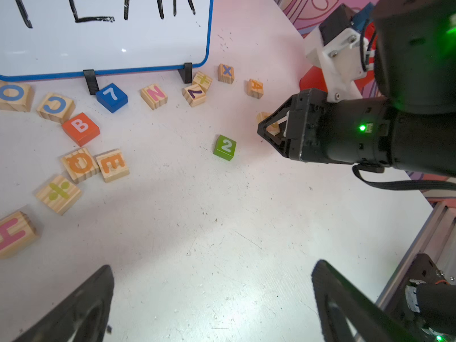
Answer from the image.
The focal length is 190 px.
**A shout from the camera bounces off each object. Which of the block seen at (11, 234) or the green cube seen at (224, 150) sends its echo back quicker?**
the block

**Does nudging the block seen at (11, 234) on its left side, as the camera sees it, move it farther or closer, relative to the blue cube seen at (112, 97)?**
closer

**For a vector drawn from the block seen at (11, 234) to the green cube seen at (224, 150) in image coordinates, does its horizontal component point left or right?**
right

**After rotating the image 180 degrees, is the green cube seen at (224, 150) on the left or right of the blue cube seen at (112, 97)?**
left

**With only the camera's flash as light, would the blue cube seen at (112, 97) receive less flash light than the block seen at (11, 234)?**
yes

